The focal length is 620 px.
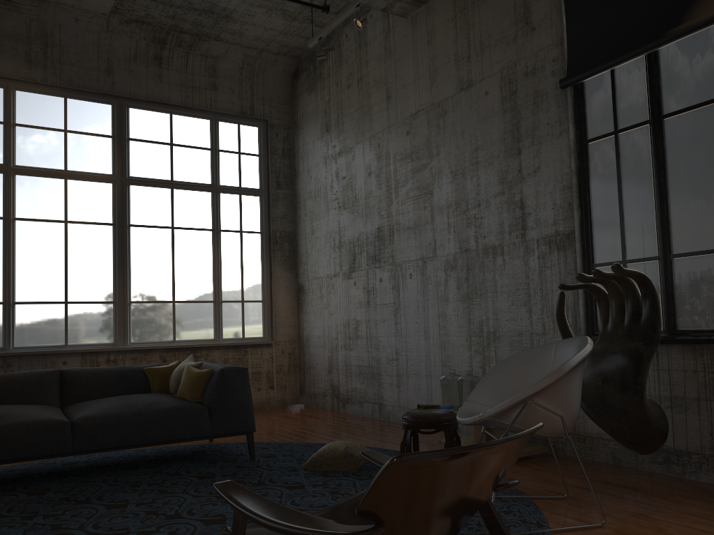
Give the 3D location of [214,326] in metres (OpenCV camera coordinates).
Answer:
(-2.04, 0.56, 8.84)

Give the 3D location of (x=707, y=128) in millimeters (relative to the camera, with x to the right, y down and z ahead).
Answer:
(2438, -1107, 4301)

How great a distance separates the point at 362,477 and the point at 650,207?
2.98m

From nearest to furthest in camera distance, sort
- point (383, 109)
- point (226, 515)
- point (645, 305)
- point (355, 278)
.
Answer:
point (226, 515) < point (645, 305) < point (383, 109) < point (355, 278)

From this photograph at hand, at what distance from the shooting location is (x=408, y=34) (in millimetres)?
7078

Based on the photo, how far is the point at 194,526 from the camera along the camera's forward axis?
3.59 meters

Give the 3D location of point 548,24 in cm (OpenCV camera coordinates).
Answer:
(166, -229, 536)

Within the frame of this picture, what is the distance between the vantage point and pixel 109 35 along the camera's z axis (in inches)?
323

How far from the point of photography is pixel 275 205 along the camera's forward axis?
9.40 metres

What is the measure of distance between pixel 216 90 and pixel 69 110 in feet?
6.70

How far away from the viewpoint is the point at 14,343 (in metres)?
7.51

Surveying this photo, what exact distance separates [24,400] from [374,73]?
17.5 ft

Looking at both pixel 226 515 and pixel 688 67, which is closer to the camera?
pixel 226 515

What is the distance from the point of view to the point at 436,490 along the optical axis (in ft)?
5.87

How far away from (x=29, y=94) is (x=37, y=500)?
220 inches

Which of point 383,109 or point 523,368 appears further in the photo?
point 383,109

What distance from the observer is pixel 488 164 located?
19.6 ft

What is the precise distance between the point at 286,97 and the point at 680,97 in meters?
6.41

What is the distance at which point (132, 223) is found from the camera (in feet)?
27.4

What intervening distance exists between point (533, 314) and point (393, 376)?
90.2 inches

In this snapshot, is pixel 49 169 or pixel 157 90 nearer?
pixel 49 169

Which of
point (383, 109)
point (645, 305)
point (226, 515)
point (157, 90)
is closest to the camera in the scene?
point (226, 515)

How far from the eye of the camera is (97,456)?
5791 millimetres
